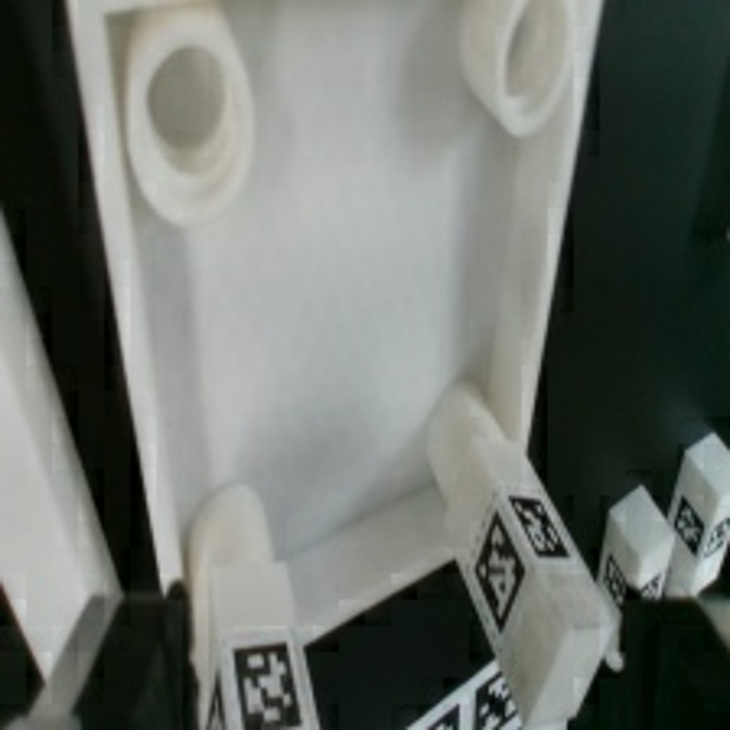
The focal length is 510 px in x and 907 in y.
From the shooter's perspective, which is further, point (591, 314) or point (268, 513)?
point (591, 314)

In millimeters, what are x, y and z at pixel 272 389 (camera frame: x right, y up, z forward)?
(-40, -7, 211)

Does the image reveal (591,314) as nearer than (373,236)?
No

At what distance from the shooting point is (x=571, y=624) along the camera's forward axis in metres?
0.188

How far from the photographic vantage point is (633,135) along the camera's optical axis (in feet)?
0.836

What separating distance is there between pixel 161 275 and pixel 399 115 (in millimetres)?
91

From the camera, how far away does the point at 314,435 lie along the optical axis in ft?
0.746

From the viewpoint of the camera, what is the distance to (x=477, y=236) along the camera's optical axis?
22.8 centimetres

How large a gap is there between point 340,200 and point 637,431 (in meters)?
0.254

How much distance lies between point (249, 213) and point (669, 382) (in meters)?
0.296

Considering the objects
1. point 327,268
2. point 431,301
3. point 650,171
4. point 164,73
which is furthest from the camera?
point 650,171

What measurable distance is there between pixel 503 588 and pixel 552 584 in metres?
0.021

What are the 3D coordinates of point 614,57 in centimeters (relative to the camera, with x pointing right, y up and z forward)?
(11.0, 7.7, 23.3)

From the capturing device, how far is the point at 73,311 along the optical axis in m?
0.173

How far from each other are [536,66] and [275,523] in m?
0.153

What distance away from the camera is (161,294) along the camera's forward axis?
179 mm

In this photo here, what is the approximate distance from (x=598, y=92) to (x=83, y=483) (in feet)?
0.760

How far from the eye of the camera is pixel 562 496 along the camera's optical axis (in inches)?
13.27

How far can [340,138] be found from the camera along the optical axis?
187mm

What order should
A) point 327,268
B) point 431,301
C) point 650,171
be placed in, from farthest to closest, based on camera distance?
point 650,171, point 431,301, point 327,268

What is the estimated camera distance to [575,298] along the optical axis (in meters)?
0.278

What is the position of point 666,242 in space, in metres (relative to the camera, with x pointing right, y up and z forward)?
(0.169, 0.037, 0.295)
